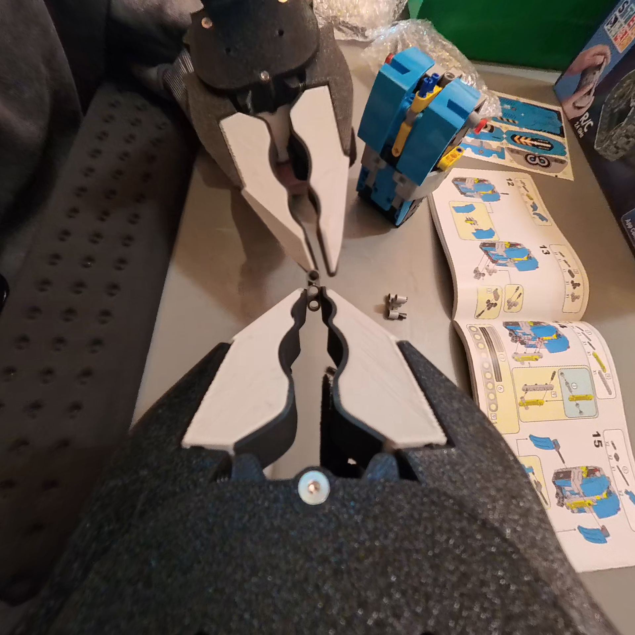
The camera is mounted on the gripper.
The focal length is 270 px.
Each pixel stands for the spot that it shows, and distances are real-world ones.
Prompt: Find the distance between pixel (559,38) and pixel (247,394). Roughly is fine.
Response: 23 inches

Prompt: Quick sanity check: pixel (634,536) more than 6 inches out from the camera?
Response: yes

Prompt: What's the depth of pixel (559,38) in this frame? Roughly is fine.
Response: 14 inches

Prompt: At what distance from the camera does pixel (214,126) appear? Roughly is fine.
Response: 6 inches

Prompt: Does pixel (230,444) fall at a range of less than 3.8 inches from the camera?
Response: yes

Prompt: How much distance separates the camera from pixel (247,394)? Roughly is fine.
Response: 3 inches

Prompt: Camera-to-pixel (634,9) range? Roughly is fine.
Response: 11 inches

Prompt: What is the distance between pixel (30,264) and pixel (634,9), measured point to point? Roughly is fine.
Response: 24 inches

